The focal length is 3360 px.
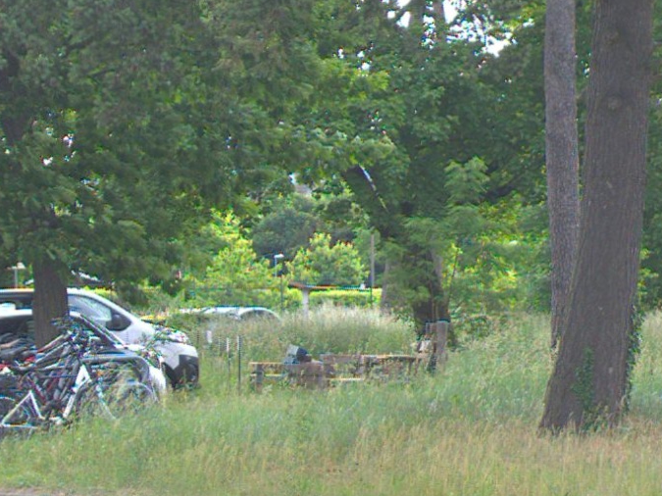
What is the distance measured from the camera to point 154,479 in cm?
2450

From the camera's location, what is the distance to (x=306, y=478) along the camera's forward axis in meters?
23.7

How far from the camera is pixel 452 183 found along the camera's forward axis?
63.4 meters

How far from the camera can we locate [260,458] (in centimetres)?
2509

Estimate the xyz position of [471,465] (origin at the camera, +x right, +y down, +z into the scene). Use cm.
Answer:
(97, 150, 2329)

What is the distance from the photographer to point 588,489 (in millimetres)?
21863

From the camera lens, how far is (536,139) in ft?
209

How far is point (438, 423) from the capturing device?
27.9 metres

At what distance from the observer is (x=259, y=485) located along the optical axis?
78.7ft

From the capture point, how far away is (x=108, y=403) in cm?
3259
